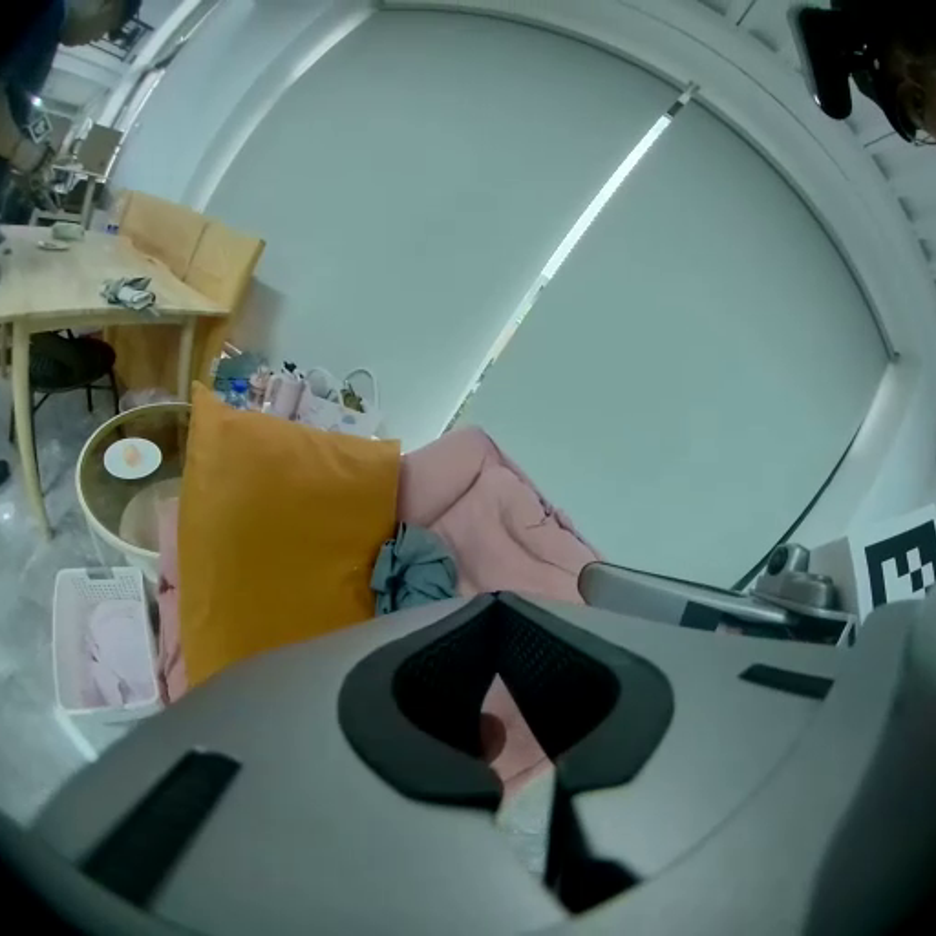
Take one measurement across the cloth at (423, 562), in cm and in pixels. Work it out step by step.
Actual size ≈ 14.5 cm
Edges: (371, 573), (452, 557)
Size in the image = √((452 - 371)² + (573 - 557)²) = 83 px
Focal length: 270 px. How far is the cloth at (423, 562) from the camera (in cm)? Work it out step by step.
Depth = focal length · actual size / size in the image = 270 · 14.5 / 83 = 47.2 cm
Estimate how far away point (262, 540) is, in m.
0.297
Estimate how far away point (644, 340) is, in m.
0.828
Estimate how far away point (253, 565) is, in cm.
28.4
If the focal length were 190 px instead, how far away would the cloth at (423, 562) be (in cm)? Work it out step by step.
Depth = focal length · actual size / size in the image = 190 · 14.5 / 83 = 33.2 cm
